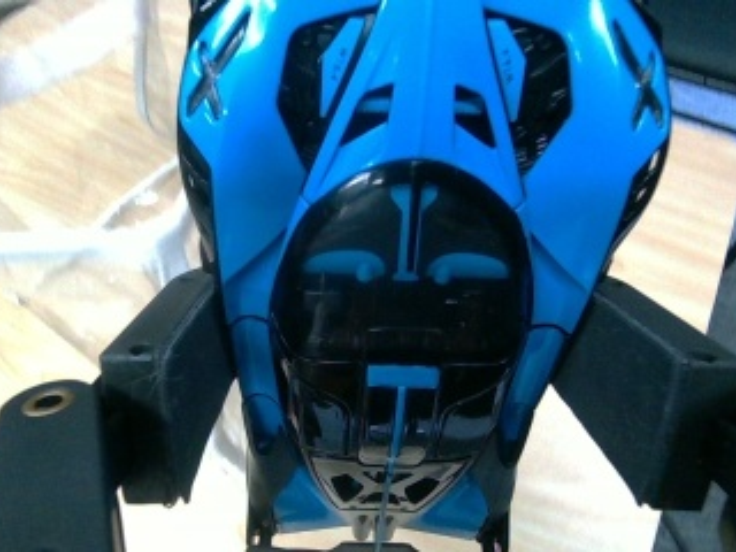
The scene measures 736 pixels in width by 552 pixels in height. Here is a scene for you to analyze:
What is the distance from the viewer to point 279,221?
7.3 centimetres

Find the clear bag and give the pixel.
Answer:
(5, 173)

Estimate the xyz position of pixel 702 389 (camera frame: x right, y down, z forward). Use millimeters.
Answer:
(44, 15, 69)

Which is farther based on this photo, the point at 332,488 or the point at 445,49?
the point at 332,488

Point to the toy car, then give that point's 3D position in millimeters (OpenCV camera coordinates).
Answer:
(419, 231), at (7, -6, 70)

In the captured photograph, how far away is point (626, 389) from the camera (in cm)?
7.9

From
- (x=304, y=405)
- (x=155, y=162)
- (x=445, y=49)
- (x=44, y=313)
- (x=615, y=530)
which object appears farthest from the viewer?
(x=155, y=162)

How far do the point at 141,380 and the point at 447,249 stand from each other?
0.149ft

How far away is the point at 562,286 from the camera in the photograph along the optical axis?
80mm

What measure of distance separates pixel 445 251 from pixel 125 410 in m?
0.049

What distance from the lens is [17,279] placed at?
374 millimetres

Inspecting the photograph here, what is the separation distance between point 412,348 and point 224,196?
36 mm

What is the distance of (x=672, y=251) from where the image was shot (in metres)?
0.391

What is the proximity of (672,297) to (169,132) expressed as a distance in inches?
17.67

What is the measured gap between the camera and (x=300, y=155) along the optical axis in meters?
0.069

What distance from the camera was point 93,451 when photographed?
54 mm

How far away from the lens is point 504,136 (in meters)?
0.068

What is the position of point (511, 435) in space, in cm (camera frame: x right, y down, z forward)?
(2.6, 2.9, 9.2)

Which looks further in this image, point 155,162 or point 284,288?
point 155,162
